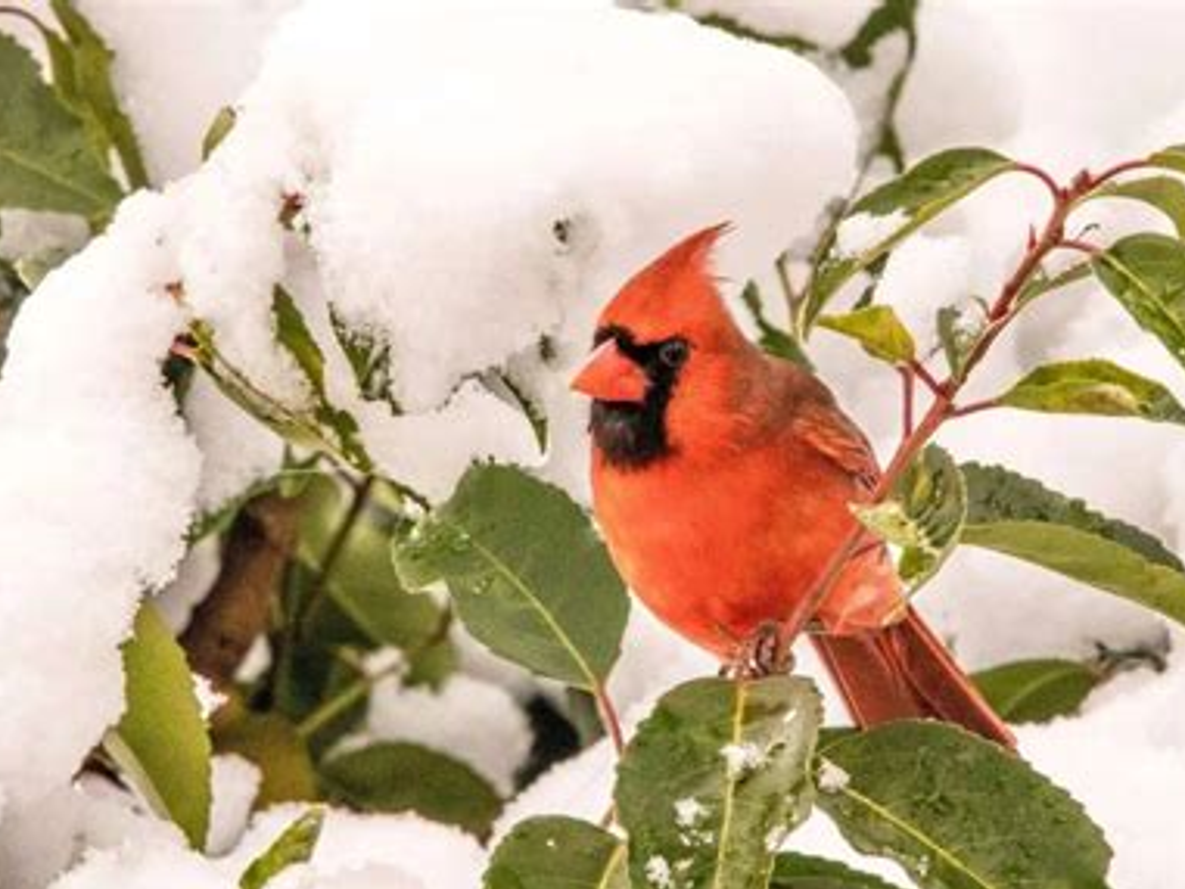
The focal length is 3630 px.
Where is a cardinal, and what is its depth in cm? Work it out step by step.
Pixel: (748, 495)
Endpoints: (611, 303), (1009, 744)
Size in pixels = sqrt((1009 - 611)^2 + (744 - 303)^2) = 594 px
Physical size ≈ 16.1 cm
Distance = focal length * physical size / size in pixels = 3630 * 16.1 / 594 = 98.4 cm
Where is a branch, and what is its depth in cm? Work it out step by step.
Pixel: (943, 396)
Endpoints: (776, 657), (1118, 166)
Size in pixels = sqrt((1118 - 776)^2 + (657 - 166)^2) = 598 px
Physical size ≈ 14.1 cm
Distance = focal length * physical size / size in pixels = 3630 * 14.1 / 598 = 85.6 cm
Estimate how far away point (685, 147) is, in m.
0.937
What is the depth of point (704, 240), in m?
0.945
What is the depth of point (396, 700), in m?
1.325
